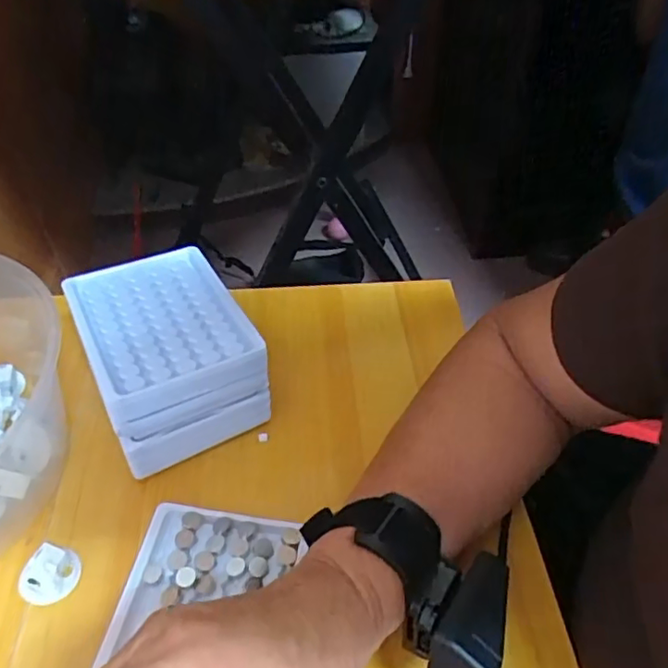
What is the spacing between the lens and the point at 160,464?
37.9 centimetres

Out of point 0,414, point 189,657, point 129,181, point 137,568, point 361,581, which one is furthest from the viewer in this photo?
point 129,181

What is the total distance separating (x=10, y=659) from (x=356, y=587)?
0.20 meters

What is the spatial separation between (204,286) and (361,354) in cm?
13.7

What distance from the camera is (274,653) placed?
0.21 metres

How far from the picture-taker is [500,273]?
132.7cm

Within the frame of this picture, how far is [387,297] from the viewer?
0.52m

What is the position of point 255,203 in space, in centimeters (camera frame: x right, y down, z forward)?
(-18.4, -30.8, 138.7)

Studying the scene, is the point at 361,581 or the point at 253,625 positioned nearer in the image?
the point at 253,625

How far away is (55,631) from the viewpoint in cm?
32.4

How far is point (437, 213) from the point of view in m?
1.31

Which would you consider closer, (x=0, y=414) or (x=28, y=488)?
(x=28, y=488)

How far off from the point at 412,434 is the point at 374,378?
0.12 meters

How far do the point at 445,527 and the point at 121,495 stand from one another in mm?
208

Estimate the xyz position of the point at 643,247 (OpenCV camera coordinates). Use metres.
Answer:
(0.137, -0.038, 0.261)

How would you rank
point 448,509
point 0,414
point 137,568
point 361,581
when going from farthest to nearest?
point 0,414 > point 137,568 > point 448,509 > point 361,581

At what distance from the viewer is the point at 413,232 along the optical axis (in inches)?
55.58

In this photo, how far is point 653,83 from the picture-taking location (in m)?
0.71

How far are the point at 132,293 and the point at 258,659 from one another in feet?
0.88

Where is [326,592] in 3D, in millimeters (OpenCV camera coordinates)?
(-3, 109, 249)

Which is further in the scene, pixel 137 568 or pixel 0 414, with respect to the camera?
pixel 0 414

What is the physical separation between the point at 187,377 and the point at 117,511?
0.10 metres

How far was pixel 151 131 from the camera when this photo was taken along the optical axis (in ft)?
4.07
